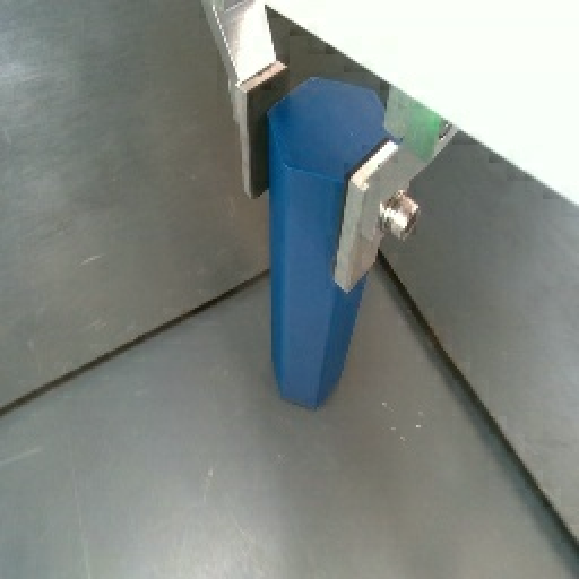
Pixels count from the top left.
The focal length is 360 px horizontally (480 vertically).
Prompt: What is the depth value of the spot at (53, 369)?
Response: 0.238 meters.

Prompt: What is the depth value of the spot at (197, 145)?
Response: 0.252 meters.

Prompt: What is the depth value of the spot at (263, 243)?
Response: 0.280 meters.

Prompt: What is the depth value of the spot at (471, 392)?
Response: 0.249 meters.

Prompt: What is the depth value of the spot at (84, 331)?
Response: 0.241 meters.

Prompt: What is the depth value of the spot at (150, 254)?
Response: 0.250 meters.

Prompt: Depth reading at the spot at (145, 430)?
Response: 0.234 meters.

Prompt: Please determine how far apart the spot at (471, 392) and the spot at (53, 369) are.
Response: 0.290 meters.

